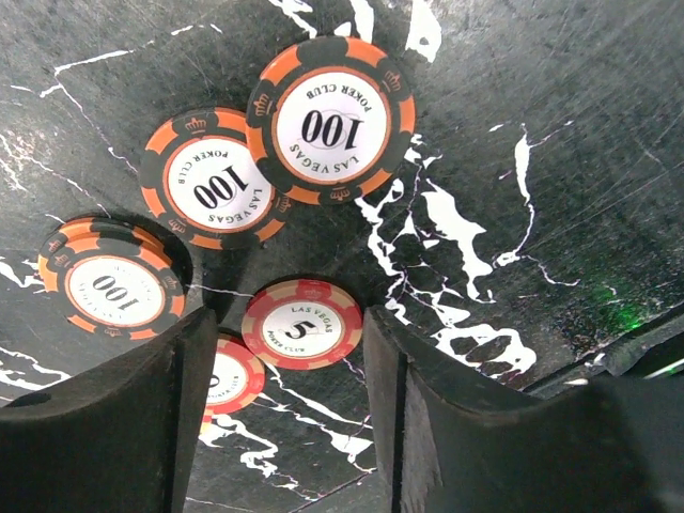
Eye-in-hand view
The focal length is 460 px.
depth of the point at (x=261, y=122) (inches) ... 4.1
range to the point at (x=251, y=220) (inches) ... 4.9
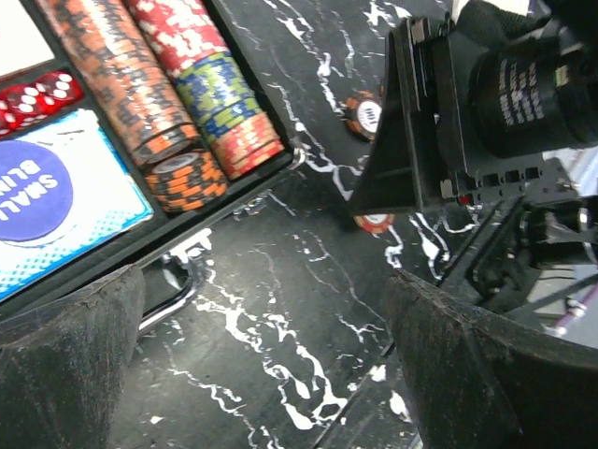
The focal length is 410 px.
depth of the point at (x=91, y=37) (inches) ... 7.7
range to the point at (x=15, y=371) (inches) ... 2.8
